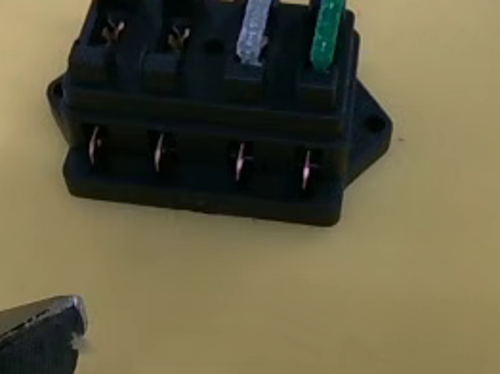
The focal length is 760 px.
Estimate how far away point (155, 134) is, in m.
0.160
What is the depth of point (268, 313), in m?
0.155
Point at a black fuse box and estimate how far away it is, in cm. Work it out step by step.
Pixel: (199, 102)
Endpoints: (210, 212), (230, 0)
Size in the image = √((230 − 210)² + (212 − 0)²) = 213 px
Actual size ≈ 4.7 cm
Distance = focal length × actual size ÷ size in the image = 760 × 4.7 ÷ 213 = 16.8 cm
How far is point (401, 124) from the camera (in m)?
0.182
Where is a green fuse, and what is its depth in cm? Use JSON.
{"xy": [331, 14], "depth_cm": 15.4}
